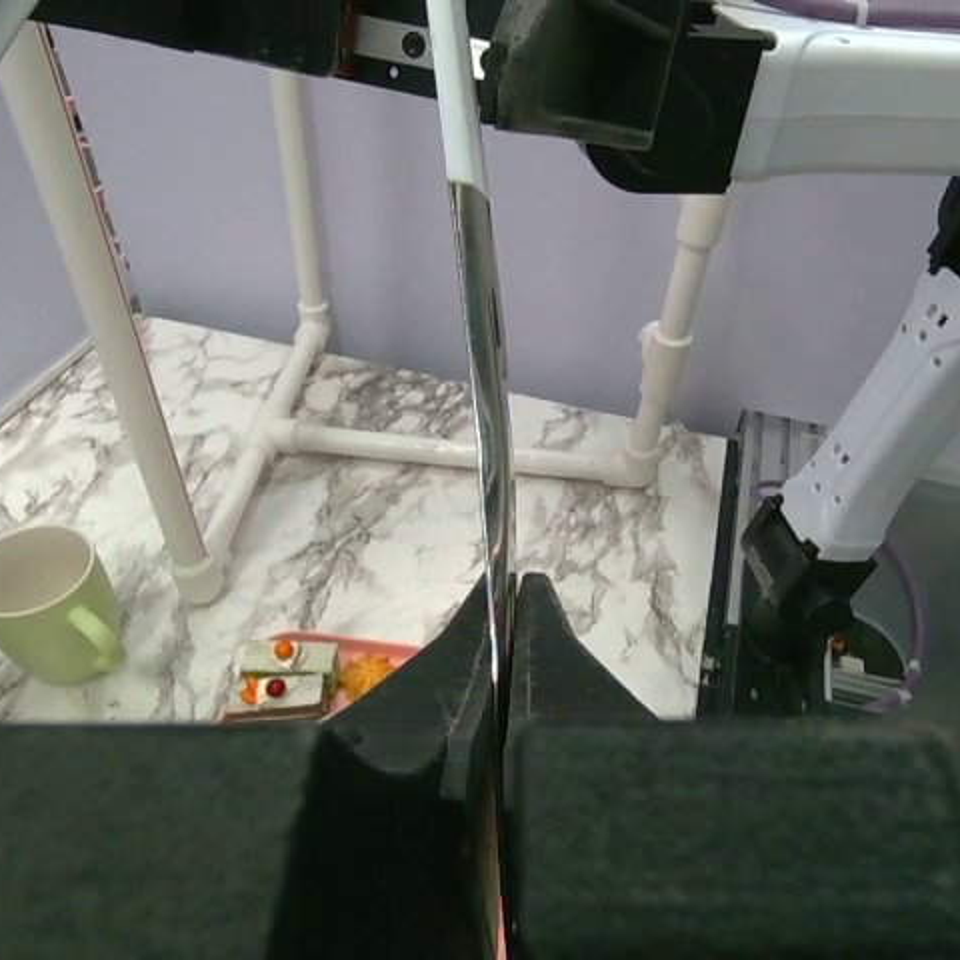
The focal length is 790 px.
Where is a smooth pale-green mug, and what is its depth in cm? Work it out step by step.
Pixel: (43, 597)
Endpoints: (8, 533), (83, 683)
Size in pixels = sqrt((83 - 8)^2 + (683 - 533)^2) = 168 px
Physical size: about 12.0 cm
Depth = focal length * physical size / size in pixels = 790 * 12.0 / 168 = 56.4 cm
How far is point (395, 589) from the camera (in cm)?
66.7
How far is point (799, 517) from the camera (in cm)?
53.8
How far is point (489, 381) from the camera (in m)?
0.11
